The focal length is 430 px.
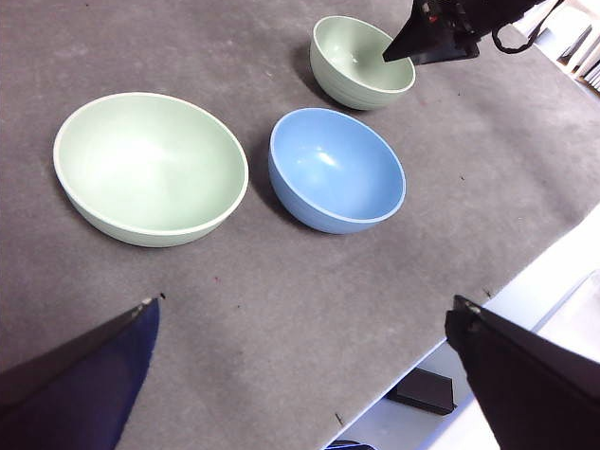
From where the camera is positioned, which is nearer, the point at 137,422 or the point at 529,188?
the point at 137,422

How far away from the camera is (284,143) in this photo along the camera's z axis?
16.45 inches

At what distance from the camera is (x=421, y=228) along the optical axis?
46.7 centimetres

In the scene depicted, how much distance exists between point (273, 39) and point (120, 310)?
1.353 feet

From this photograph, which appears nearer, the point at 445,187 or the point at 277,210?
the point at 277,210

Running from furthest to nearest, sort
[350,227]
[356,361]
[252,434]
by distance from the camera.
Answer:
[350,227] > [356,361] > [252,434]

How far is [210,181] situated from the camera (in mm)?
374

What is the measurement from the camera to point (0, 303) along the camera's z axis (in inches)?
11.13

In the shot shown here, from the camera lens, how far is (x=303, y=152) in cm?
44.6

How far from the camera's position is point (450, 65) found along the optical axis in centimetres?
70.7

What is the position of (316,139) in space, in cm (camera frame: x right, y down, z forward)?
(1.7, -9.0, 45.1)

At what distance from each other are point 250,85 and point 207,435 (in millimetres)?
369

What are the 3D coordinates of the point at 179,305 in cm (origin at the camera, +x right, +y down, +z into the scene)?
(-9.0, 6.1, 32.5)

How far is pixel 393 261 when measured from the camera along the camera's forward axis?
1.399ft

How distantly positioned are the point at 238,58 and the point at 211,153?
0.197 m

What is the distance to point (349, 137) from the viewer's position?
1.500ft

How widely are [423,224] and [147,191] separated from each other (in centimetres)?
28.7

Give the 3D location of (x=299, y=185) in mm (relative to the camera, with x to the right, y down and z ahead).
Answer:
(-1, -40, 428)

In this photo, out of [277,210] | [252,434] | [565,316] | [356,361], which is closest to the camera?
[252,434]

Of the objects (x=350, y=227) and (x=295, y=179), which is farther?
(x=295, y=179)

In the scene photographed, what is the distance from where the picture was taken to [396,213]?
1.534ft

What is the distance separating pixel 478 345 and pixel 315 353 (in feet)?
0.848

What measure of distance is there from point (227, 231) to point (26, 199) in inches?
6.02
